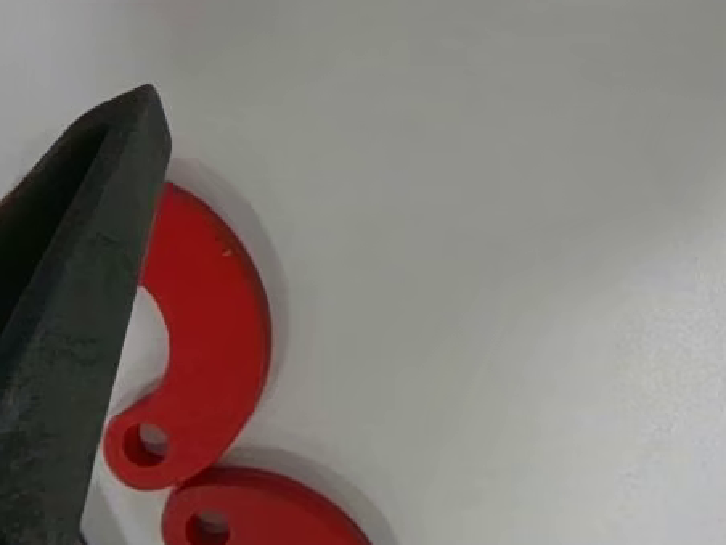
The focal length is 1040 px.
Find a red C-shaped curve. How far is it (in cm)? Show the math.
Pixel: (204, 285)
Endpoints: (167, 486), (226, 224)
Span in pixels = √((226 - 167)² + (486 - 224)²) = 269 px
True span ≈ 5.8 cm
Distance from the camera = focal length · true span / span in pixels = 1040 · 5.8 / 269 = 22.4 cm
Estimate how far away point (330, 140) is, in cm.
21.8
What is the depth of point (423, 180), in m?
0.218
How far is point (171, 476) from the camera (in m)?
0.220
